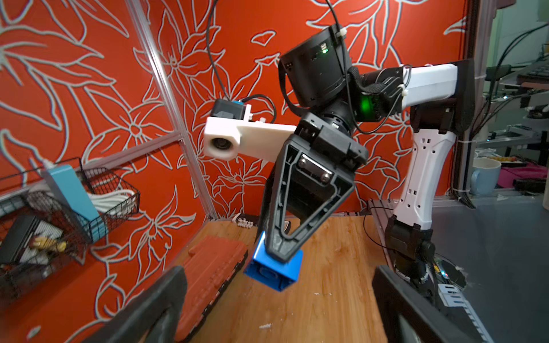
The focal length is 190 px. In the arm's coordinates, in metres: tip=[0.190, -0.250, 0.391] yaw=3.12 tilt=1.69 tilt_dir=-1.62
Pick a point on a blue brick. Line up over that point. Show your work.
Blue brick: pixel (272, 272)
Spot straight below the gripper: below the picture
Offset right in the picture ~ -0.011 m
Offset up in the picture ~ 0.026 m
Picture right, in the arm's axes = (cos(yaw), sin(yaw)) = (cos(3.12), sin(3.12)) = (-1.000, 0.022)
Picture up, in the arm's axes = (-sin(yaw), cos(yaw)) = (-0.022, -1.000)
Move = offset right * picture right + offset up * picture up = -0.011 * (-1.000, 0.022) + 0.026 * (-0.022, -1.000) = (0.010, -0.026) m
New position = tip + move = (0.190, -0.250) + (0.010, -0.026) = (0.200, -0.276) m
Length of the move = sqrt(0.010**2 + (-0.026)**2) = 0.028 m
Lined up before moving (within 0.02 m)? 0.028 >= 0.02, so no
